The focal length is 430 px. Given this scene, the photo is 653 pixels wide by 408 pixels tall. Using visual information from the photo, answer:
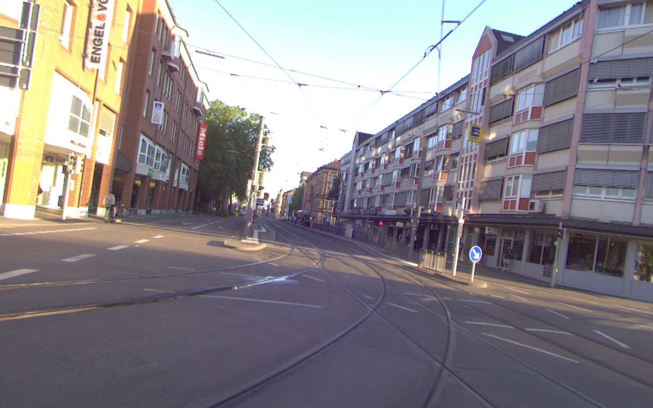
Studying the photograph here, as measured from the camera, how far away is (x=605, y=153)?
78.5 feet

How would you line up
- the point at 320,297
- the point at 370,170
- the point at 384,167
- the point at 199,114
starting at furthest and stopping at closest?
the point at 370,170 → the point at 384,167 → the point at 199,114 → the point at 320,297

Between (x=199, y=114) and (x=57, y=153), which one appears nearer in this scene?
(x=57, y=153)

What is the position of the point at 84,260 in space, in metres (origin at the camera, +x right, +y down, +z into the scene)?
(-5.33, 1.20, 9.26)

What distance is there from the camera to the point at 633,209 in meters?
23.1

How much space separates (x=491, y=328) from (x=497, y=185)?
2665cm

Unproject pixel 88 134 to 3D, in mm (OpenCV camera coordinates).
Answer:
(-12481, -3504, 22327)

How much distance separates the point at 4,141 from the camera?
71.1 ft

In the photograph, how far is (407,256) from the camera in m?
27.9

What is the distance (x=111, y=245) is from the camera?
12.7 meters

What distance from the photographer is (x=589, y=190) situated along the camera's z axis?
2445cm

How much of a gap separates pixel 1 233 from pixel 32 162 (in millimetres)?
6844

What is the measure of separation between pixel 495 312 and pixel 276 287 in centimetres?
533

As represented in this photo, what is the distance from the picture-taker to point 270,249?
1886cm

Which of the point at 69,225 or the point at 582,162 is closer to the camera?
the point at 69,225

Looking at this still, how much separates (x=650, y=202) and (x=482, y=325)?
2041 centimetres

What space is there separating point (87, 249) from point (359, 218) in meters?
60.2

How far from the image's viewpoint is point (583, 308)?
14697 millimetres

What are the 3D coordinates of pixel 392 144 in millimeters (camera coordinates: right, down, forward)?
(9173, -7888, 59867)

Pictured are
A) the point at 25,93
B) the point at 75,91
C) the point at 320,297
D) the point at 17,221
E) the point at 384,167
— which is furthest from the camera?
the point at 384,167

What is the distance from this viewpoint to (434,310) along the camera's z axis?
9246 mm

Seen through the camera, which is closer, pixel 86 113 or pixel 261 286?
pixel 261 286

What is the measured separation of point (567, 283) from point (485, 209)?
10.2 metres
